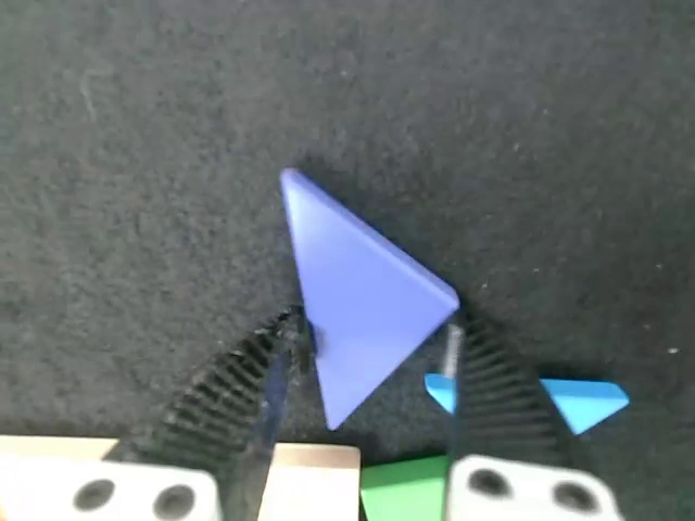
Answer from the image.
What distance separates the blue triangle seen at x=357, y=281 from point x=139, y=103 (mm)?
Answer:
60 millimetres
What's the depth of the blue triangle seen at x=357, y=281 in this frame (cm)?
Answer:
11.2 centimetres
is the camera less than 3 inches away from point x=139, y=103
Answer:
no
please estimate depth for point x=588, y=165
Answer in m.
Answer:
0.104 metres
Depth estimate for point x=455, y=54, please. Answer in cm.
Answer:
9.7 centimetres
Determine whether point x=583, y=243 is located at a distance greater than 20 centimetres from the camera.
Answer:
no
